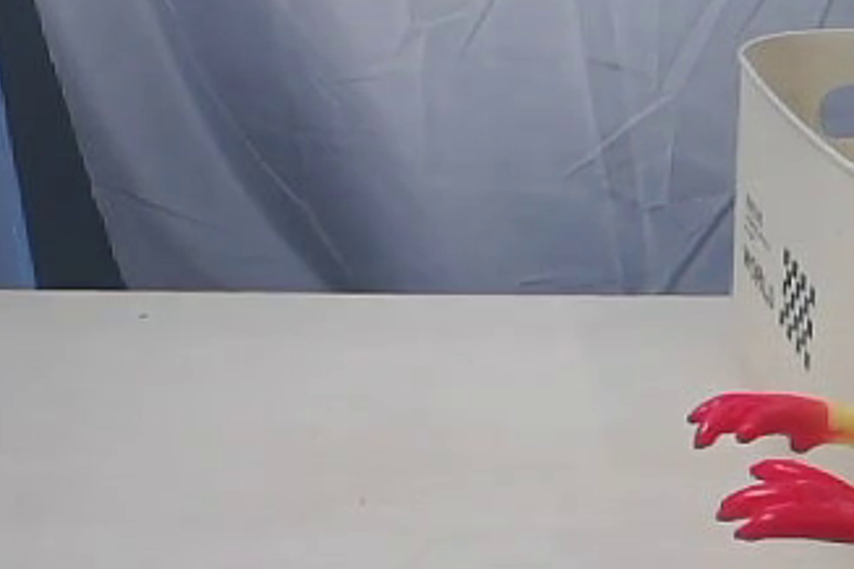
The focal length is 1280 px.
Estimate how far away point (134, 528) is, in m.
0.50
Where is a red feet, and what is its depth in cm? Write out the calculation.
Location: (797, 502)
Endpoints: (807, 539), (810, 468)
Apparent size = √((810 − 807)² + (539 − 468)²) = 71 px
Real size ≈ 2.0 cm
Depth = focal length × real size ÷ apparent size = 1280 × 2.0 ÷ 71 = 36.1 cm
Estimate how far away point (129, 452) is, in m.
0.55
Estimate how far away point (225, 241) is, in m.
0.95
